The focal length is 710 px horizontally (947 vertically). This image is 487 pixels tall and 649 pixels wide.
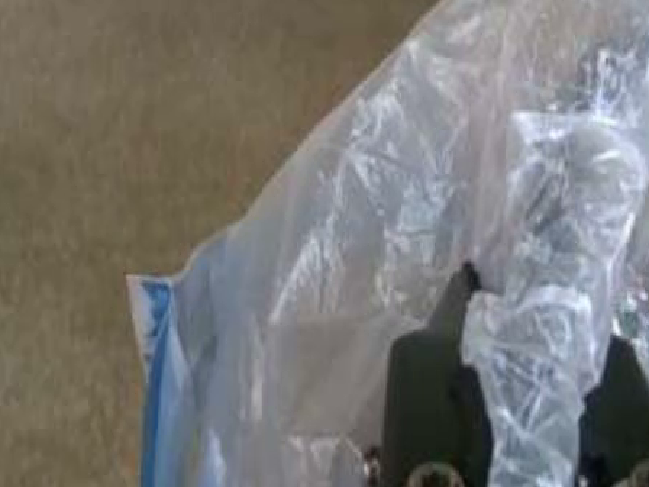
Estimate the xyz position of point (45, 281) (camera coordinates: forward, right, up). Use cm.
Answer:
(54.9, -19.9, -2.2)

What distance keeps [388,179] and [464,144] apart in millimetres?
15

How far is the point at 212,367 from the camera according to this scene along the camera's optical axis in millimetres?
145

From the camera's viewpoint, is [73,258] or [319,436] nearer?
[319,436]

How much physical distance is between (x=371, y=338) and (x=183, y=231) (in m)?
0.49

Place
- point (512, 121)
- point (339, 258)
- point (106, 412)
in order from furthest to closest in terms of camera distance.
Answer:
1. point (106, 412)
2. point (339, 258)
3. point (512, 121)

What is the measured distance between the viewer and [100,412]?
0.49 metres

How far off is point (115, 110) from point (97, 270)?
0.16m

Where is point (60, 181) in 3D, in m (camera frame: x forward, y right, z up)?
(0.612, -0.209, 0.036)

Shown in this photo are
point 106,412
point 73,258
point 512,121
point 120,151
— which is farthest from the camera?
point 120,151

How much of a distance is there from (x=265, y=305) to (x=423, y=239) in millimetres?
31

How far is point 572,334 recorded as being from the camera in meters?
0.10

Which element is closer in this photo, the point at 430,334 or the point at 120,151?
the point at 430,334

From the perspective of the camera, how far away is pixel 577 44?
0.383 feet

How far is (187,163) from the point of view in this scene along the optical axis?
0.65m

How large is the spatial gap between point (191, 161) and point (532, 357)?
22.92 inches

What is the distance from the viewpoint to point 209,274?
150 mm

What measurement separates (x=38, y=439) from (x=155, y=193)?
0.660 feet

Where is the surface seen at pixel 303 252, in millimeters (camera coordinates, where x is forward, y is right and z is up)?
(133, -3, -1)

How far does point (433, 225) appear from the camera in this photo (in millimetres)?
129

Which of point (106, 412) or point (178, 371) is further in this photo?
point (106, 412)

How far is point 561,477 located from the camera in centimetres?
9.1

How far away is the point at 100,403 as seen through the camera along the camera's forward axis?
1.620 ft
